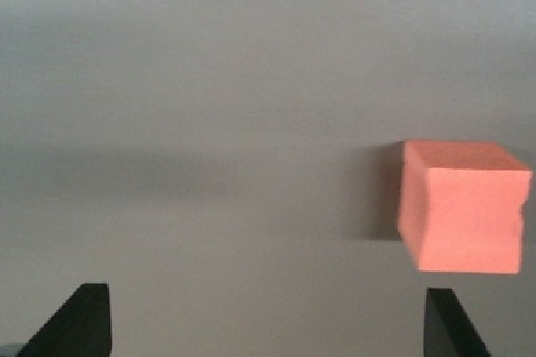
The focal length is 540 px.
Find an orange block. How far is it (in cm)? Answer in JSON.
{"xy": [465, 210], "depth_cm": 29.5}
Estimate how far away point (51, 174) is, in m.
0.35
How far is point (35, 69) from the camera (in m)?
0.34
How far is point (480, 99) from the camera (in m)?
0.34
